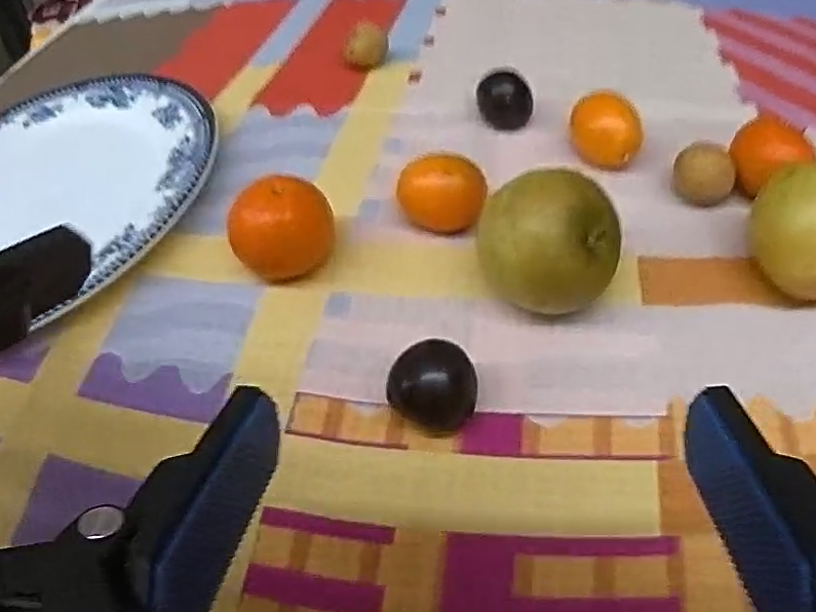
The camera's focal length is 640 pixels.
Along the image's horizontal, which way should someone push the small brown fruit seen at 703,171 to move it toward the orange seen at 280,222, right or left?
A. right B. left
B
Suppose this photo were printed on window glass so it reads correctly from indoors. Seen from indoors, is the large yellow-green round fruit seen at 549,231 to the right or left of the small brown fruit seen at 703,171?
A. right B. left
B
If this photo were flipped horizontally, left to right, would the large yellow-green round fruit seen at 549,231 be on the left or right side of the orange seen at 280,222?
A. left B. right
A
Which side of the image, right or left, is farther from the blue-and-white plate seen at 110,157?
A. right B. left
A
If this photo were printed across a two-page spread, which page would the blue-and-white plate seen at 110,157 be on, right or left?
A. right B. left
B
